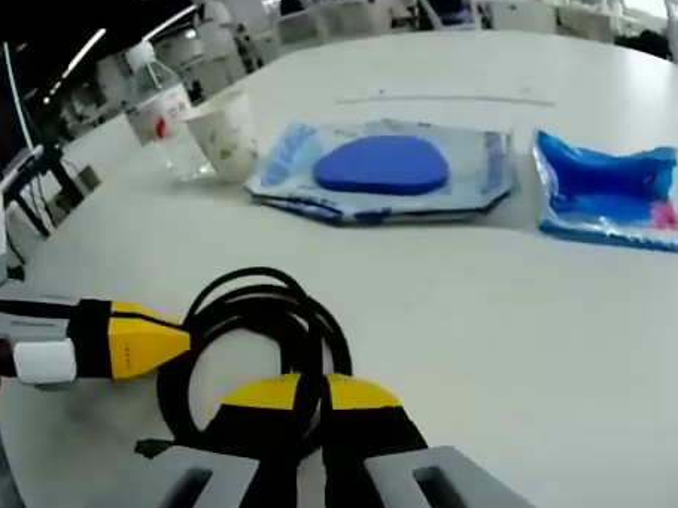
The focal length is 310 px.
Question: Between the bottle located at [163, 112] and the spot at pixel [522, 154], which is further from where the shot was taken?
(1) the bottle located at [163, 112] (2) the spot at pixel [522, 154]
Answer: 1

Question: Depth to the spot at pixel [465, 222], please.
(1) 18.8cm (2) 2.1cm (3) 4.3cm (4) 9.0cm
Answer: 1

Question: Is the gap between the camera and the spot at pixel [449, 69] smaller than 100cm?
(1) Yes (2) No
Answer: 1

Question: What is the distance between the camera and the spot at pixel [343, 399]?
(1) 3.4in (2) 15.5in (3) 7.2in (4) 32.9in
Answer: 1

